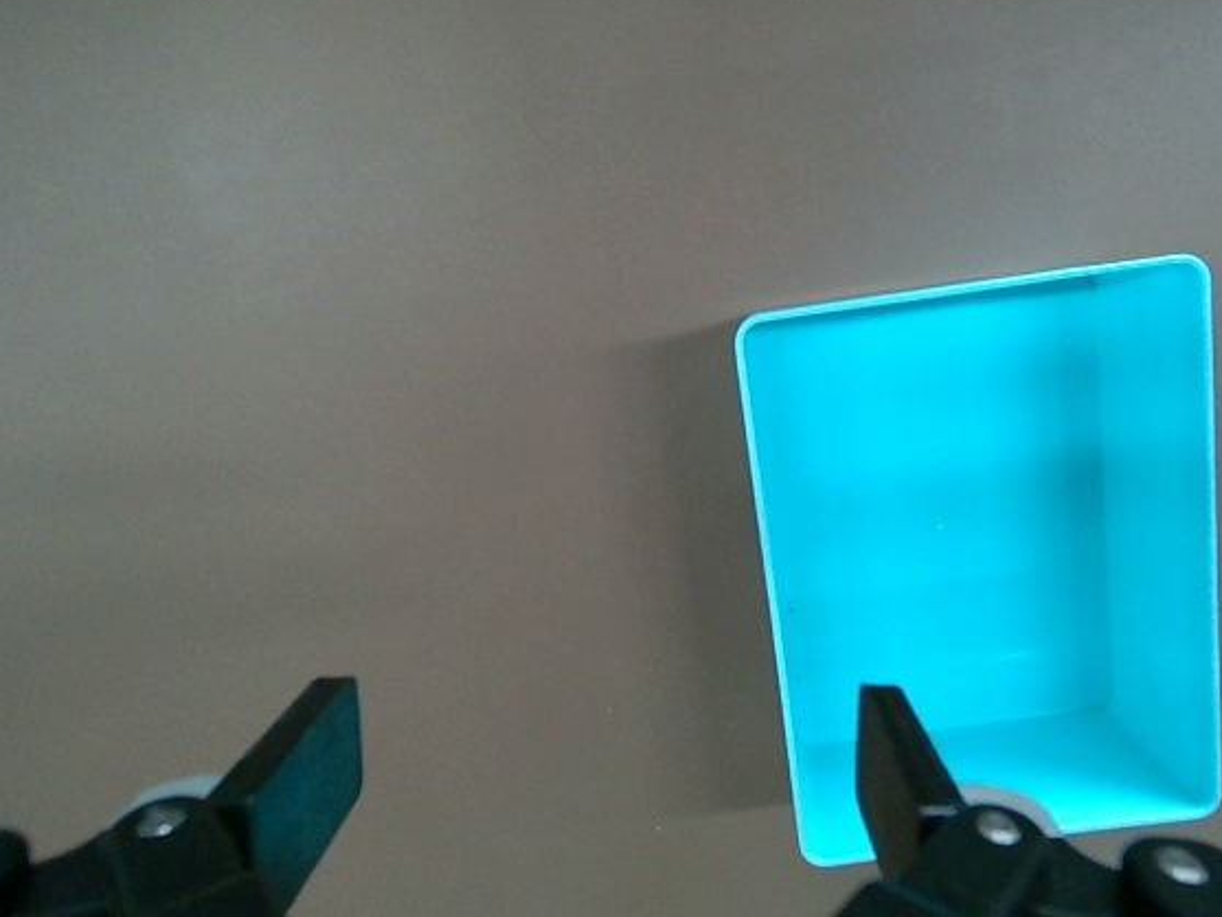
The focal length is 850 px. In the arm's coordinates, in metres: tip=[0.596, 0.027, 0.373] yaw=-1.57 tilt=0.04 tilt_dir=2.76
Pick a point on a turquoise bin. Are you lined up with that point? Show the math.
Turquoise bin: at (981, 457)
Where the gripper would land: (658, 397)
Error right in the image ≈ 0.206 m
Error up in the image ≈ -0.042 m
Image right, in the arm's axes = (cos(yaw), sin(yaw)) = (cos(-1.57), sin(-1.57)) = (0.001, -1.000)
Image up, in the arm's axes = (-sin(yaw), cos(yaw)) = (1.000, 0.001)
Move = error right × image right + error up × image up = 0.206 × (0.001, -1.000) + (-0.042) × (1.000, 0.001) = (-0.042, -0.206) m
Goal = tip + move = (0.596, 0.027) + (-0.042, -0.206) = (0.554, -0.179) m
Length of the move = √((-0.042)² + (-0.206)²) = 0.210 m
Lined up (within 0.02 m)? 0.210 ≥ 0.02, so no
